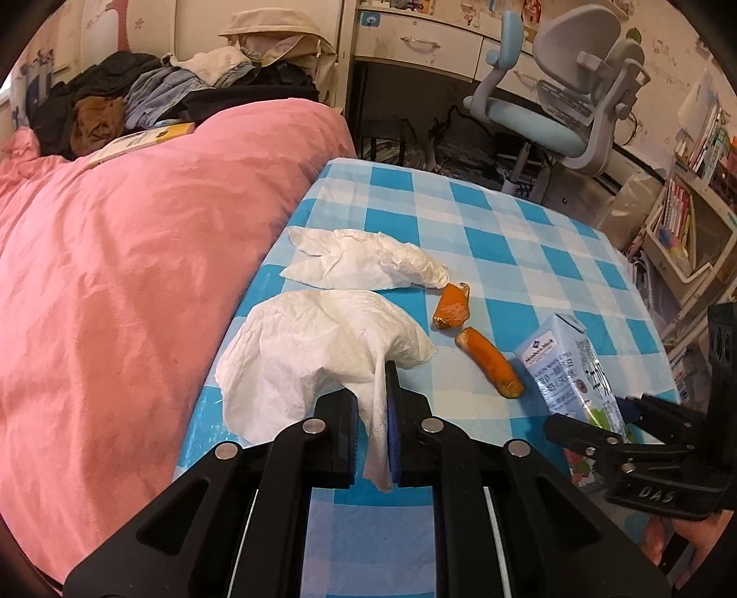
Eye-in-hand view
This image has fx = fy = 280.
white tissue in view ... yes
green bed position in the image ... not in frame
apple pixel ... no apple visible
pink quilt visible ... yes
